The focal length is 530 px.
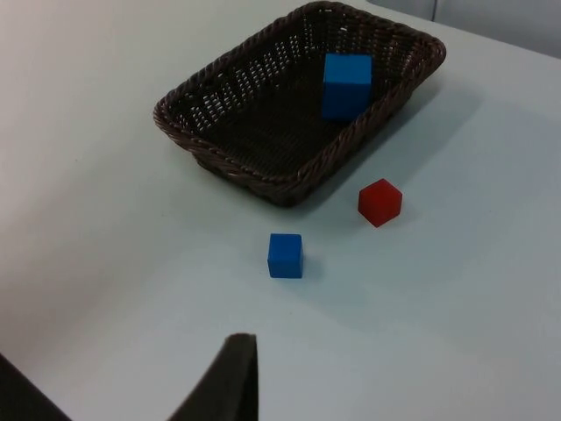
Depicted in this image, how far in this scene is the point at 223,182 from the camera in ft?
1.85

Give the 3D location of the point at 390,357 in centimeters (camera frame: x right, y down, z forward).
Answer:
(8.8, 10.4, 42.3)

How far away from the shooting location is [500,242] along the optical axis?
49.3 cm

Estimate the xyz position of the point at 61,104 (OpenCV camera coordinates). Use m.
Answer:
(-0.270, -0.150, 0.668)

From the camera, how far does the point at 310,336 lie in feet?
1.44

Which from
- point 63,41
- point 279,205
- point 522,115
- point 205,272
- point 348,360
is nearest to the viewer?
point 348,360

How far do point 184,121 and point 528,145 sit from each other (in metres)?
0.37

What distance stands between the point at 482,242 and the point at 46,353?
39.2 cm

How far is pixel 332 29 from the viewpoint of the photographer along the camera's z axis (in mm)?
665

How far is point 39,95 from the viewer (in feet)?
2.24

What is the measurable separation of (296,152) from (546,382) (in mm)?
316

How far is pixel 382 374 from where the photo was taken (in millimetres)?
414

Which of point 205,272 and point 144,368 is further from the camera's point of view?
point 205,272

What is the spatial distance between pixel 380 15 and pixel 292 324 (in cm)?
52.4

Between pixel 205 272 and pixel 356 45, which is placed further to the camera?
pixel 356 45

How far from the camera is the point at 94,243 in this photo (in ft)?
1.70

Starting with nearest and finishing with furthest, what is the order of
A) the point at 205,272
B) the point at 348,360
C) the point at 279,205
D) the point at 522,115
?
the point at 348,360 < the point at 205,272 < the point at 279,205 < the point at 522,115

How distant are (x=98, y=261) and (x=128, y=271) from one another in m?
0.03

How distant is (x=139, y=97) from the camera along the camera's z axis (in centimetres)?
67.0

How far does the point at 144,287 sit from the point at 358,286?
0.628 ft

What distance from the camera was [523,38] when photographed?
72.5cm

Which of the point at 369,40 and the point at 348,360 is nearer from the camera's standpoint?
the point at 348,360

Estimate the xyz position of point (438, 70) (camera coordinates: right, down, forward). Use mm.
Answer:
(201, -195, 679)
